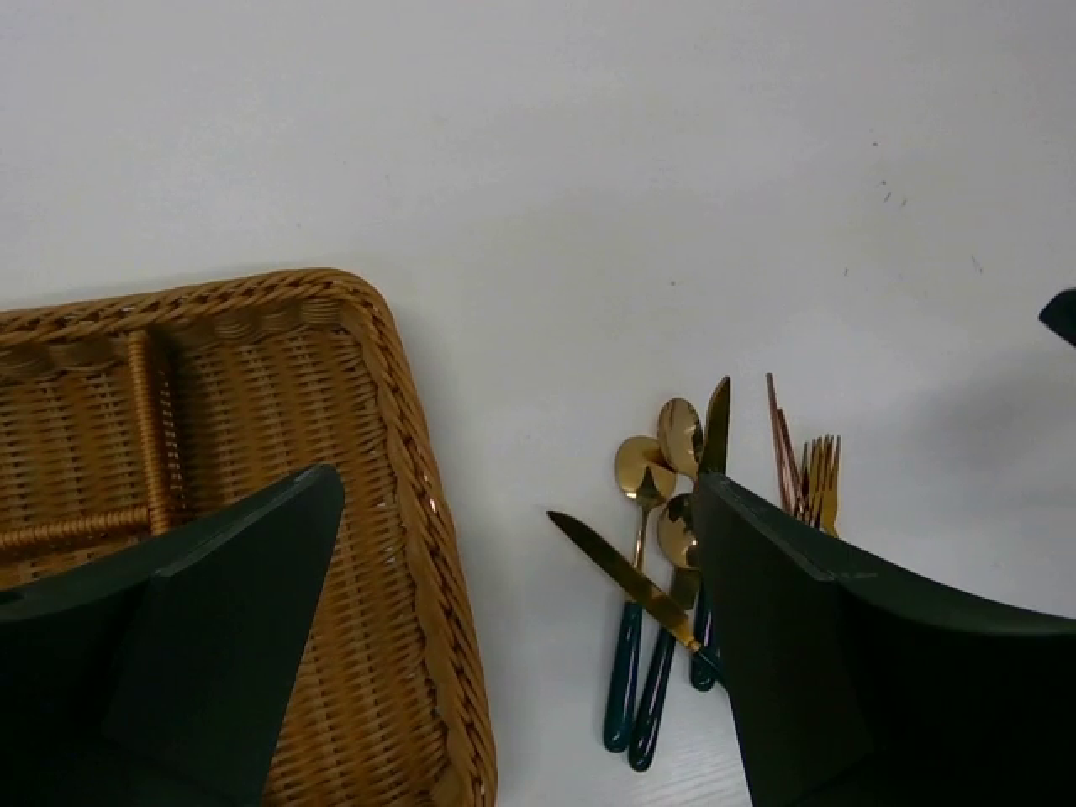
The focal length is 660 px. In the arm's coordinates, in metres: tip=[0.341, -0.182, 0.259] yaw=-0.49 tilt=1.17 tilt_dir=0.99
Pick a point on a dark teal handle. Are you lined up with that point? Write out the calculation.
Dark teal handle: at (626, 663)
Where the gripper would land if lowered vertically: (444, 542)
Offset right in the image: about 0.110 m
Offset up in the image: about -0.062 m
Image right, in the arm's axes = (cos(yaw), sin(yaw)) = (cos(-0.49), sin(-0.49)) = (0.882, -0.471)
Image up, in the arm's axes = (-sin(yaw), cos(yaw)) = (0.471, 0.882)
Move = offset right * image right + offset up * image up = 0.110 * (0.882, -0.471) + (-0.062) * (0.471, 0.882) = (0.068, -0.106) m
Goal = tip + move = (0.341, -0.182) + (0.068, -0.106) = (0.409, -0.288) m
Length of the move = sqrt(0.068^2 + (-0.106)^2) = 0.126 m
Lined up (within 0.02 m)? 0.126 >= 0.02, so no
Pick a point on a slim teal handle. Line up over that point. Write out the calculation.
Slim teal handle: at (703, 680)
Where the gripper would land if lowered vertically: (444, 542)
Offset right in the image: about 0.158 m
Offset up in the image: about -0.072 m
Image right, in the arm's axes = (cos(yaw), sin(yaw)) = (cos(-0.49), sin(-0.49)) = (0.882, -0.471)
Image up, in the arm's axes = (-sin(yaw), cos(yaw)) = (0.471, 0.882)
Move = offset right * image right + offset up * image up = 0.158 * (0.882, -0.471) + (-0.072) * (0.471, 0.882) = (0.105, -0.138) m
Goal = tip + move = (0.341, -0.182) + (0.105, -0.138) = (0.446, -0.320) m
Length of the move = sqrt(0.105^2 + (-0.138)^2) = 0.173 m
Lined up already (within 0.02 m)? 0.173 >= 0.02, so no
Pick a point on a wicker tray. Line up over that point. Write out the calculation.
Wicker tray: at (155, 407)
Where the gripper would land if lowered vertically: (444, 542)
Offset right in the image: about -0.140 m
Offset up in the image: about 0.058 m
Image right, in the arm's axes = (cos(yaw), sin(yaw)) = (cos(-0.49), sin(-0.49)) = (0.882, -0.471)
Image up, in the arm's axes = (-sin(yaw), cos(yaw)) = (0.471, 0.882)
Move = offset right * image right + offset up * image up = -0.140 * (0.882, -0.471) + 0.058 * (0.471, 0.882) = (-0.096, 0.117) m
Goal = tip + move = (0.341, -0.182) + (-0.096, 0.117) = (0.245, -0.065) m
Length of the move = sqrt((-0.096)^2 + 0.117^2) = 0.151 m
Lined up already (within 0.02 m)? 0.151 >= 0.02, so no
